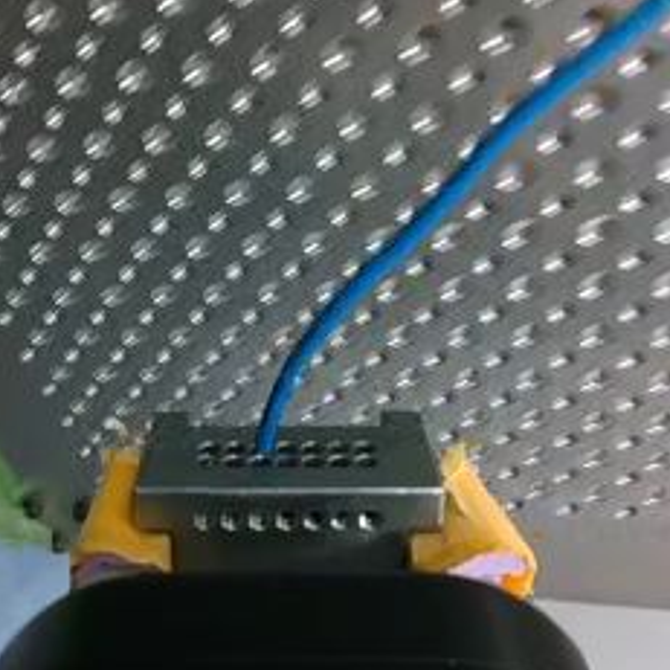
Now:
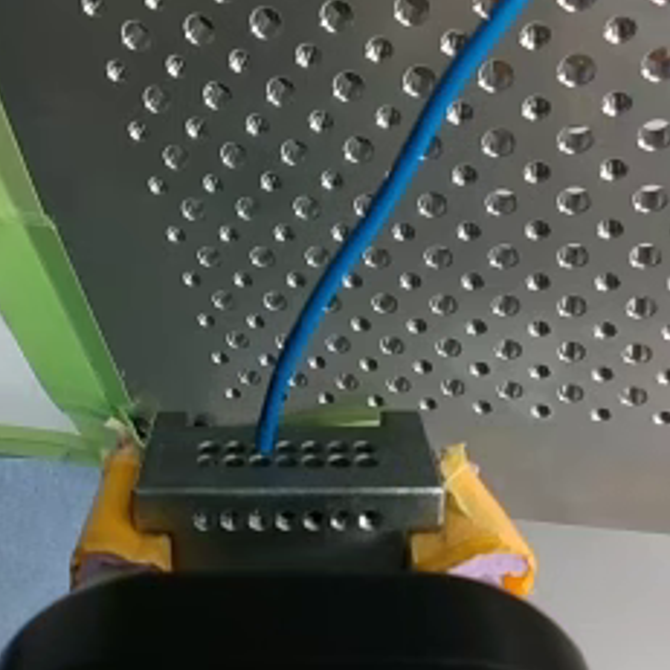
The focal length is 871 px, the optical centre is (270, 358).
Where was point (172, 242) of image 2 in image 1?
[28, 361]
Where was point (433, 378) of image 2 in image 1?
hidden
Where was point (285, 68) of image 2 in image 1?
[93, 234]
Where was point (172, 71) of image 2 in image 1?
[3, 234]
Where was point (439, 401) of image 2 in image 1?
hidden
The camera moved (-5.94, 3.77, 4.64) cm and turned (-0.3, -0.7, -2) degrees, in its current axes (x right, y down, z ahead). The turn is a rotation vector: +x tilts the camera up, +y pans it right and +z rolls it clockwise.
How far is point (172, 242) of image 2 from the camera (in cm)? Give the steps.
In image 1: (28, 361)
Lens distortion: small
Corrected for the turn = (28, 361) rotated by (0.3, 0.7, 2) degrees = (40, 348)
Parallax in x = 40 - 172 = -132 px
Pixels from centre = 40 - 270 = -230 px
Depth = (focal length · move right - pixels from centre · move ahead) / parallax = (871 · (-5.94) - (-230) · 4.64) / (-132) = (-5173.74 - (-1067.2)) / (-132) = -4106.54 / (-132) = 31.1 cm
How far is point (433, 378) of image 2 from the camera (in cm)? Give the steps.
In image 1: hidden, so can't triangulate
Estimated depth ≈ 32.7 cm
